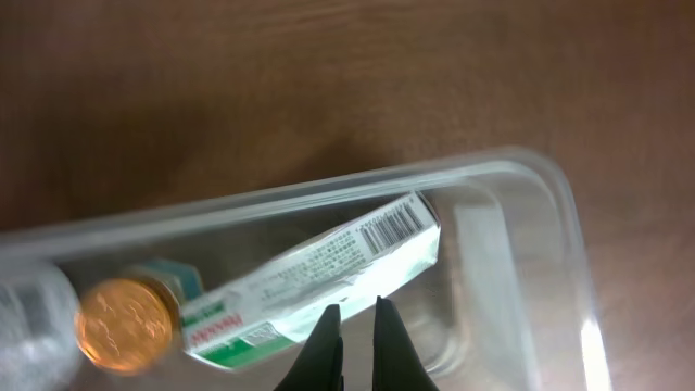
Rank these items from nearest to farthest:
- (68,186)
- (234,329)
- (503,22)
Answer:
(234,329) → (68,186) → (503,22)

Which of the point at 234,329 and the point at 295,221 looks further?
the point at 295,221

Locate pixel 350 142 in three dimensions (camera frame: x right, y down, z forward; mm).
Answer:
(4, -31, 214)

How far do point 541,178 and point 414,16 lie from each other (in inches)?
5.12

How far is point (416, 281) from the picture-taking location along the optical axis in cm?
21.4

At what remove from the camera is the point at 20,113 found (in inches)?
7.94

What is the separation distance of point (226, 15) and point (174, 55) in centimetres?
4.0

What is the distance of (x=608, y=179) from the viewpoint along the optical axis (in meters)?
0.23

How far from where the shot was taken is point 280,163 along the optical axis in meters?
0.21

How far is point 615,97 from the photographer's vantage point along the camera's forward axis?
228 millimetres

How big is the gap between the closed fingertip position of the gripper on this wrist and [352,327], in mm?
124

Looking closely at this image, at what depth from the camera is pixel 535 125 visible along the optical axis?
224 millimetres

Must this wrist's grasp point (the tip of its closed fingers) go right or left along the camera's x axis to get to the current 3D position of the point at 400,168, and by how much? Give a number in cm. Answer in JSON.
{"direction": "right", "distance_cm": 3.4}

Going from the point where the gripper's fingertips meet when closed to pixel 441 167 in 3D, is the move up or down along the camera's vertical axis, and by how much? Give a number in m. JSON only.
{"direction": "up", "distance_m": 0.051}

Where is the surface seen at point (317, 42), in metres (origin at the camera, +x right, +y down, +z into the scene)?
(-0.016, -0.093, 0.215)

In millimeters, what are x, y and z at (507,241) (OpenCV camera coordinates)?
(102, 30, 220)

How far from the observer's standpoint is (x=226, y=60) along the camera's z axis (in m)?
0.21

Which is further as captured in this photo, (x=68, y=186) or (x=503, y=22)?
(x=503, y=22)

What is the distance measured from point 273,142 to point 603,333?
239mm

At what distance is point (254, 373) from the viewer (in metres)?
0.21

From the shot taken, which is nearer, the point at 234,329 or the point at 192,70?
the point at 234,329

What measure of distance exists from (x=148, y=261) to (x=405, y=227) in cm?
15.0

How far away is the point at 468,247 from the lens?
0.22m

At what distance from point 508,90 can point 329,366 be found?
21.5cm

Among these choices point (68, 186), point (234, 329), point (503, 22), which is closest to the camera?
point (234, 329)

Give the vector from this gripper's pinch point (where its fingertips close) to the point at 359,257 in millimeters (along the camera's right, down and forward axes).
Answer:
(7, -6, 64)

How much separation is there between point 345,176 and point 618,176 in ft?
0.58
